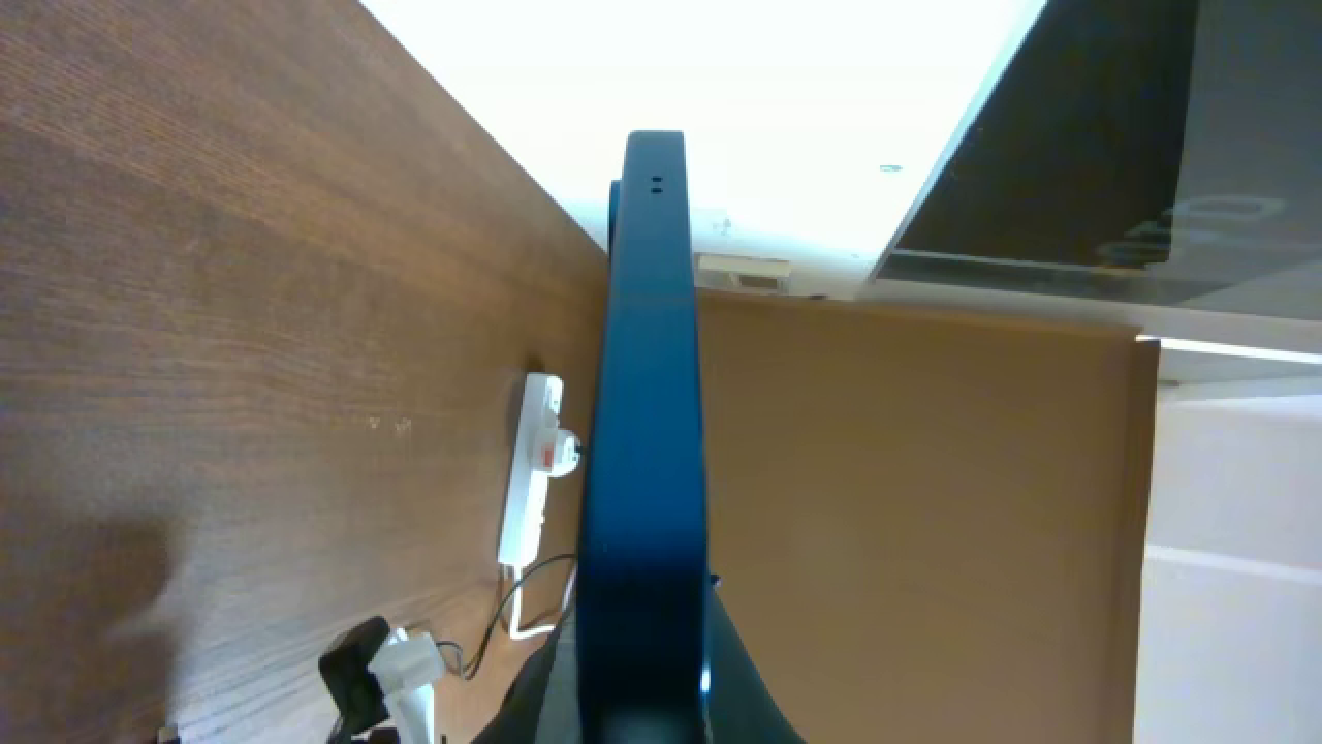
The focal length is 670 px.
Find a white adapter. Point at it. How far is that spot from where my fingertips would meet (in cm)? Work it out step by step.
Where the fingertips would meet: pixel (655, 610), depth ≈ 9.5 cm
White adapter: pixel (544, 461), depth ≈ 69.9 cm
Ahead = object depth − fingertip depth = 69.9 − 9.5 = 60.4 cm
Right of the fingertips ≈ -12.2 cm
Down from the fingertips ≈ 5.9 cm
Distance = √(ahead² + right² + down²) = √(60.4² + (-12.2)² + 5.9²) = 61.9 cm
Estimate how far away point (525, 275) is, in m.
0.690
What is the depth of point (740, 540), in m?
1.045
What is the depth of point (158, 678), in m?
0.317
